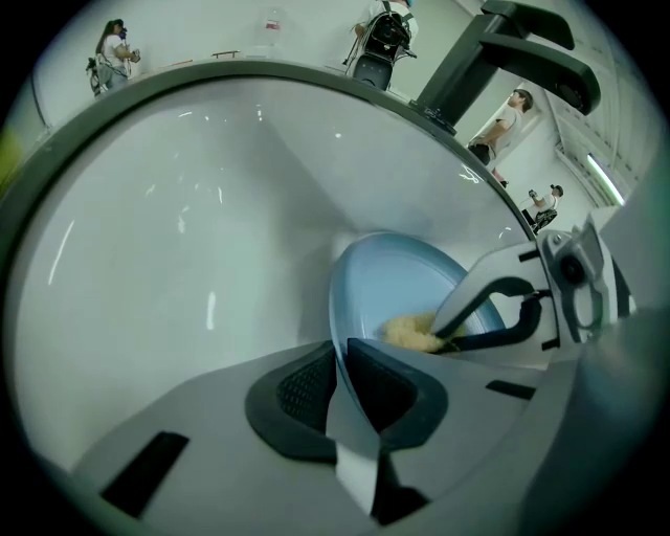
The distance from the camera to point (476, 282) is ten centimetres.
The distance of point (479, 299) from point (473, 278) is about two centimetres.
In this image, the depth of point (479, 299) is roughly ten centimetres.
